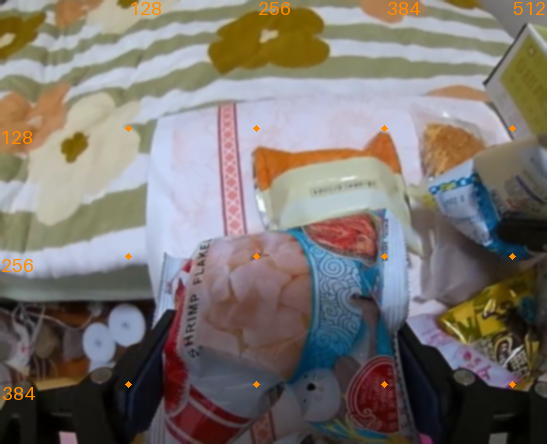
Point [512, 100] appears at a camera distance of 26 centimeters.
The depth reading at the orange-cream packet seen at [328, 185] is 19 centimeters.
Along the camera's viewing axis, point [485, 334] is 16 centimeters out.
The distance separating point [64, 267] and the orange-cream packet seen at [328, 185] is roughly 42 centimeters.
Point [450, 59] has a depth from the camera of 58 centimeters.
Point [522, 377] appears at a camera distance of 14 centimeters.
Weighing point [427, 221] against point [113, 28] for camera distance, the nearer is point [427, 221].
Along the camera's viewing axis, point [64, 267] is 39 centimeters out.
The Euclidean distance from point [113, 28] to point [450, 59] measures 85 centimeters.
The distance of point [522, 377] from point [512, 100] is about 30 centimeters.
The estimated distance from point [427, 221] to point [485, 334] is 10 centimeters.
